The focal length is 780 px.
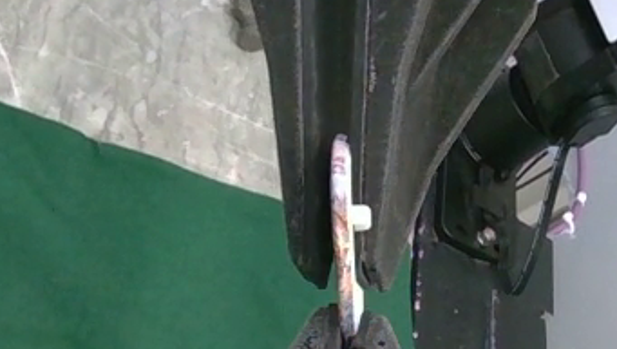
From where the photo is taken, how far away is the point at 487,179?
0.56 m

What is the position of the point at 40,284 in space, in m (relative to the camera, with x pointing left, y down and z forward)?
(0.119, 0.050, 0.362)

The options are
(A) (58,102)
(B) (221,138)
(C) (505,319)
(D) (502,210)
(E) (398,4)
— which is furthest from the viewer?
(D) (502,210)

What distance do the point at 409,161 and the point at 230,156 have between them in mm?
316

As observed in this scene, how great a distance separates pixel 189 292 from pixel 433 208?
0.20 metres

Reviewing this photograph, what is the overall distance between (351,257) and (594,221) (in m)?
0.56

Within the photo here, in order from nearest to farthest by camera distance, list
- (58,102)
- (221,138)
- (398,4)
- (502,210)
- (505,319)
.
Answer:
(398,4), (58,102), (221,138), (505,319), (502,210)

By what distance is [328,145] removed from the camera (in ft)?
0.47

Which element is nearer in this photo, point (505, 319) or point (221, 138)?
point (221, 138)

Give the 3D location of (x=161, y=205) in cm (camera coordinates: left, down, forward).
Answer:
(7.5, 1.7, 41.7)

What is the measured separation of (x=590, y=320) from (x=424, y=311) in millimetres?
170

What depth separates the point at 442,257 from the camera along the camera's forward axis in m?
0.51

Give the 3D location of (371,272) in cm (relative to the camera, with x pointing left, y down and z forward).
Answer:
(-1.2, 1.9, 14.7)

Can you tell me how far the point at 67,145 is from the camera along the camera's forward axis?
40.5 centimetres

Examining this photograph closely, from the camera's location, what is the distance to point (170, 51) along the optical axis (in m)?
0.48

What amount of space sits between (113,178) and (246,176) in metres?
0.08

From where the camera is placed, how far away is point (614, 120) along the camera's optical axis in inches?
18.66

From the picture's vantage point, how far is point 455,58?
0.558 feet

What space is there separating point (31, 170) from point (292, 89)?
0.28 metres

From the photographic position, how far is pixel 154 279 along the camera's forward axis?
1.289 feet

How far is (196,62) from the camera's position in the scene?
48.3 cm

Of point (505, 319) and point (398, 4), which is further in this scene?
point (505, 319)

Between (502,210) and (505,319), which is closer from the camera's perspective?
(505,319)
